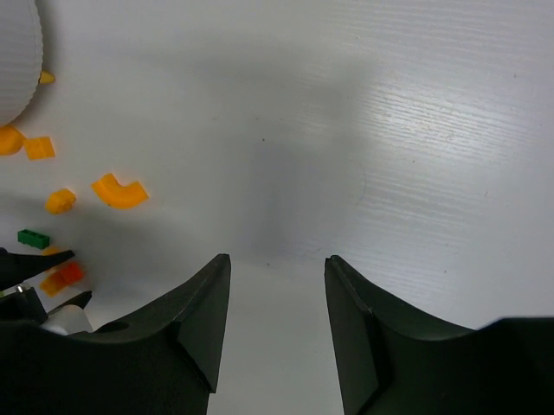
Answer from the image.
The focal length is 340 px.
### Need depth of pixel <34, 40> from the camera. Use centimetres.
21.7 cm, roughly.

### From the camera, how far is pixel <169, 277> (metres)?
Maybe 0.282 m.

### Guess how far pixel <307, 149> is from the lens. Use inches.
Approximately 9.1 in.

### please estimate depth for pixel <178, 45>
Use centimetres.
22.6 cm or so.

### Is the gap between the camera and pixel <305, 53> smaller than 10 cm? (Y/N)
N.

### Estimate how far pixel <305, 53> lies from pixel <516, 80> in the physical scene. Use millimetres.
roughly 127 mm

